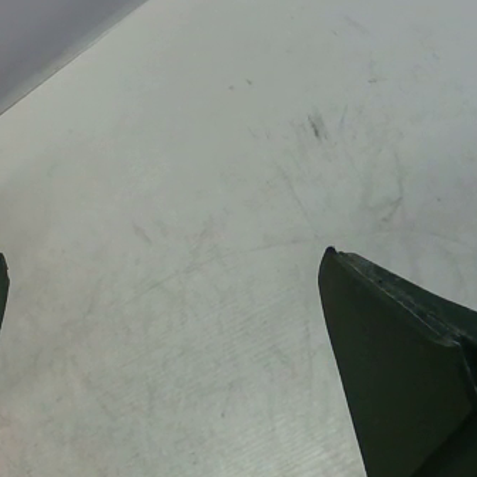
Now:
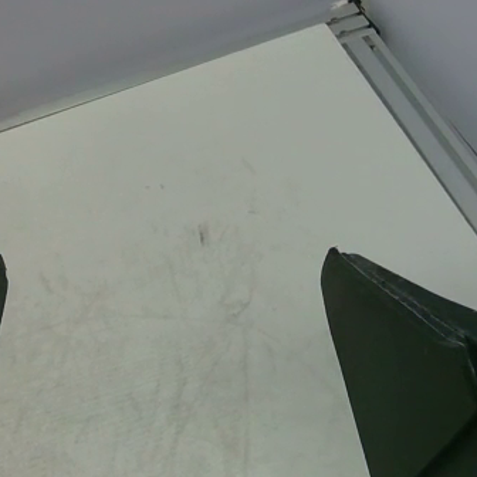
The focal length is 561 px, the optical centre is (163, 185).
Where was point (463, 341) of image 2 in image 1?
on the gripper
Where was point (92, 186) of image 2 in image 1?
[167, 106]
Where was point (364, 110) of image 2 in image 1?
out of view
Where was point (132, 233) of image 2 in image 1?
[228, 149]
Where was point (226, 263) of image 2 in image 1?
[357, 155]
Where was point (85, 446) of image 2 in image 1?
[235, 419]
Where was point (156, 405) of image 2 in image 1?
[311, 354]
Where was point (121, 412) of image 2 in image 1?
[268, 370]
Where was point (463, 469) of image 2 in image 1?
on the gripper
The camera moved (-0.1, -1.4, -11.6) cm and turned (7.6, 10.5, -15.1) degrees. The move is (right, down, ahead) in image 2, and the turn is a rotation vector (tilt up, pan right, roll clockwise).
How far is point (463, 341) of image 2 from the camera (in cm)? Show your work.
Same point in image 1: it moves with the camera, so can't triangulate
Depth ~ 8.2 cm
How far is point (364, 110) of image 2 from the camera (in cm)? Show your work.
Same point in image 1: out of view, so can't triangulate
Depth ~ 60.8 cm
